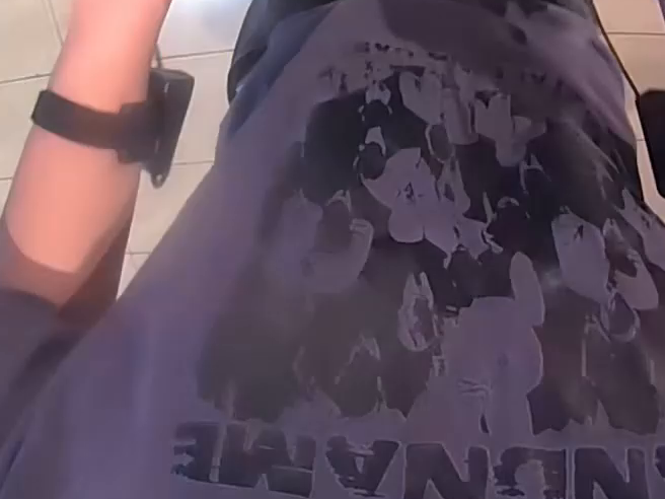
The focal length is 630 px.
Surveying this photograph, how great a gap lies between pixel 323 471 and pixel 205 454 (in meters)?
0.04

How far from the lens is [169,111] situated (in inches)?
15.69

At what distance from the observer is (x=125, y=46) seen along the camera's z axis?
323mm

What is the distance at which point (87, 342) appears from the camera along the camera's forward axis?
0.26 m

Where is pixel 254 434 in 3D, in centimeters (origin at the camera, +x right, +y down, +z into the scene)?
(-2.5, 6.1, 19.8)

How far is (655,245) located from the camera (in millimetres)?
274

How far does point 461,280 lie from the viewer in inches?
9.66

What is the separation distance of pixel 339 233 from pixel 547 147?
0.486 feet

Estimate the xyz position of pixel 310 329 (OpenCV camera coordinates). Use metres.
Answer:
(-0.008, 0.029, 0.225)

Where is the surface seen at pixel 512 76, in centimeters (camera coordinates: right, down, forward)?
(12.3, -11.5, 39.9)

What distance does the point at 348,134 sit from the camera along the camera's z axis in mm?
315

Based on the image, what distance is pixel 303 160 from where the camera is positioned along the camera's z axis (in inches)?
11.90

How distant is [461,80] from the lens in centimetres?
38.2

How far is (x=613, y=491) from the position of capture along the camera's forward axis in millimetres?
174
